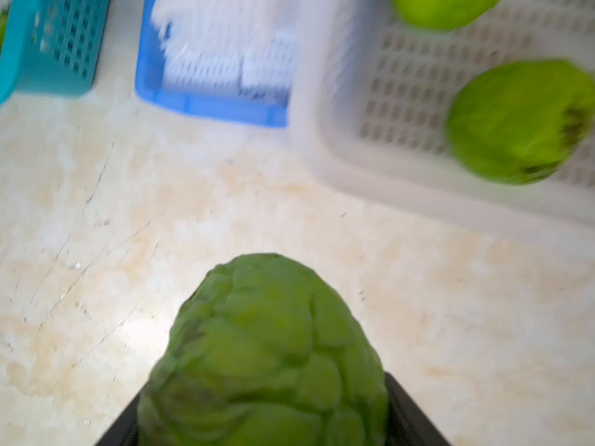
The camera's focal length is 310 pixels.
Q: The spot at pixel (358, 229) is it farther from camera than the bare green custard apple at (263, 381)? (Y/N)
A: Y
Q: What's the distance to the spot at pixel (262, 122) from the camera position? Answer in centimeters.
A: Depth: 20.2 cm.
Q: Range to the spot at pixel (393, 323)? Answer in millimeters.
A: The spot at pixel (393, 323) sits about 267 mm away.
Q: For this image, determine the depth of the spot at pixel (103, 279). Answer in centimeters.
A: Roughly 27.1 cm from the viewpoint.
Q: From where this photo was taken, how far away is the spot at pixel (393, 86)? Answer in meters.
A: The camera is 0.248 m from the spot at pixel (393, 86).
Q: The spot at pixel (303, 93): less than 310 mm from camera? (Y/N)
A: Y
